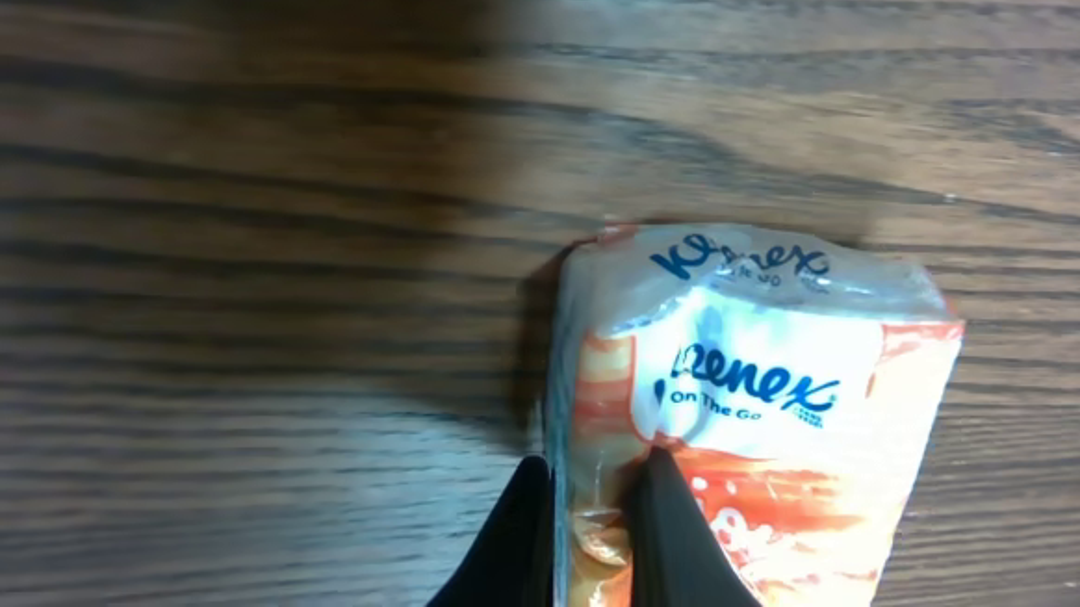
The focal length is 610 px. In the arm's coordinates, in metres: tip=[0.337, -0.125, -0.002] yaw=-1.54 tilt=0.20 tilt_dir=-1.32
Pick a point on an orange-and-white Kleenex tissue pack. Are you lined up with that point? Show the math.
Orange-and-white Kleenex tissue pack: pixel (758, 344)
Spot straight below the gripper: (571, 487)
Error right in the picture: about 0.023 m
Error up in the picture: about 0.029 m
Picture right, in the arm's axes = (cos(yaw), sin(yaw)) = (cos(-1.54), sin(-1.54)) = (0.031, -1.000)
Picture up, in the arm's axes = (-sin(yaw), cos(yaw)) = (1.000, 0.031)
Move = error right * picture right + error up * picture up = 0.023 * (0.031, -1.000) + 0.029 * (1.000, 0.031) = (0.030, -0.022) m
Target = tip + move = (0.337, -0.125) + (0.030, -0.022) = (0.367, -0.147) m
Length of the move = sqrt(0.030^2 + (-0.022)^2) = 0.037 m
Lined up (within 0.02 m)? 0.037 >= 0.02, so no
